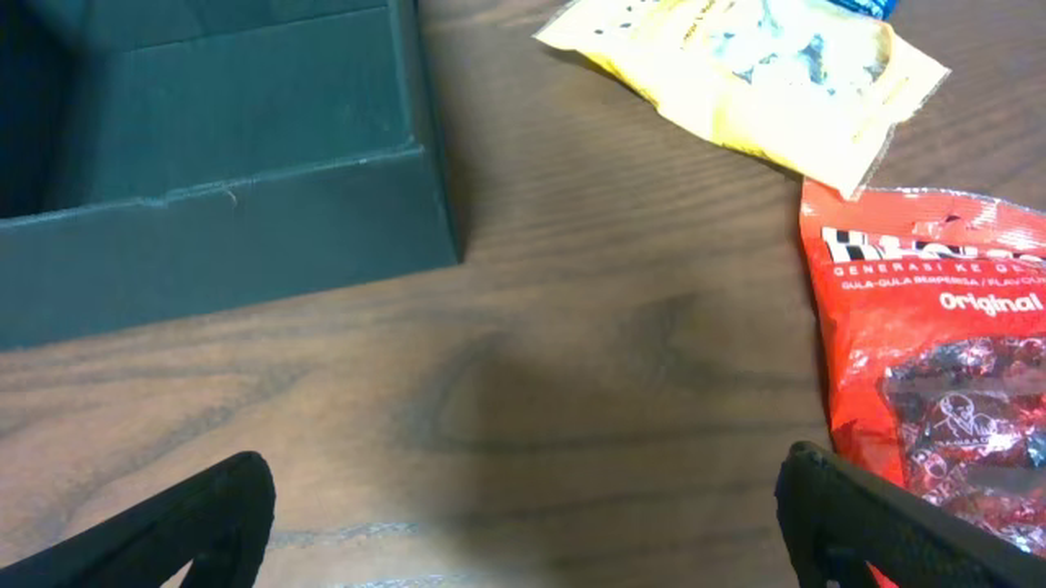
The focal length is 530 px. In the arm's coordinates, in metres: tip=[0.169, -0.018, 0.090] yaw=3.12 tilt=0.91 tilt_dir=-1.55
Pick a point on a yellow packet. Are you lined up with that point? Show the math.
Yellow packet: pixel (790, 79)
Spot straight below the gripper: (533, 524)
Offset right in the picture ≈ 0.115 m
Offset up in the picture ≈ 0.180 m
Picture right, in the arm's axes = (cos(yaw), sin(yaw)) = (cos(3.12), sin(3.12)) = (-1.000, 0.022)
Picture up, in the arm's axes = (-sin(yaw), cos(yaw)) = (-0.022, -1.000)
Move = offset right × picture right + offset up × picture up = 0.115 × (-1.000, 0.022) + 0.180 × (-0.022, -1.000) = (-0.119, -0.177) m
Goal = tip + move = (0.169, -0.018) + (-0.119, -0.177) = (0.050, -0.195) m
Length of the move = √((-0.119)² + (-0.177)²) = 0.213 m
Lined up (within 0.02 m)? 0.213 ≥ 0.02, so no
